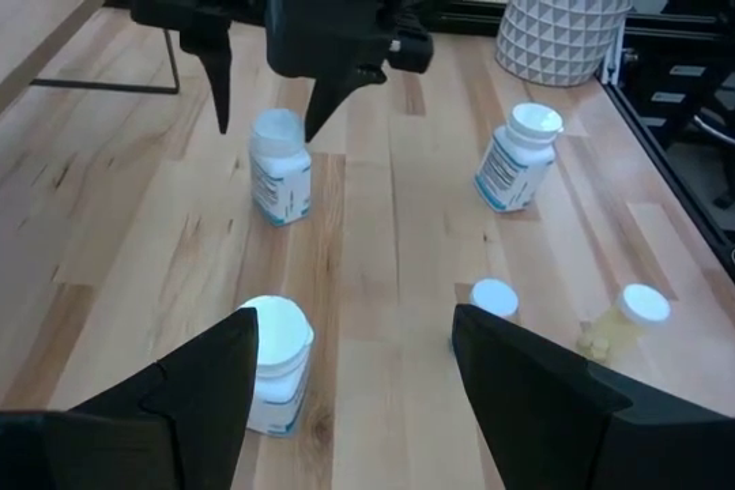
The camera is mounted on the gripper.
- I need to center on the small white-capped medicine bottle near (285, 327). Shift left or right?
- It's left for the small white-capped medicine bottle near (285, 327).
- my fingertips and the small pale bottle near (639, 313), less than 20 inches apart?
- Yes
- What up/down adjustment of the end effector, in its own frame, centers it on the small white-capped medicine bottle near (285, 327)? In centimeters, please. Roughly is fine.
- In the gripper's frame, the vertical correction needed to align with the small white-capped medicine bottle near (285, 327) is 5 centimeters down.
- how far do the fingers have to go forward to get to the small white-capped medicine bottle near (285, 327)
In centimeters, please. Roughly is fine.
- About 9 centimeters.
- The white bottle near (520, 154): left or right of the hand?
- Right, as far as I can tell.
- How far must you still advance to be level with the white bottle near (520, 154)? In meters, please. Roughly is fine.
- Something like 0.26 meters.
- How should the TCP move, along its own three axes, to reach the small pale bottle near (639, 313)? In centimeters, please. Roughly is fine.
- The TCP reaches the small pale bottle near (639, 313) after a tool-frame translation of 18 centimeters right, 7 centimeters down and 13 centimeters forward.
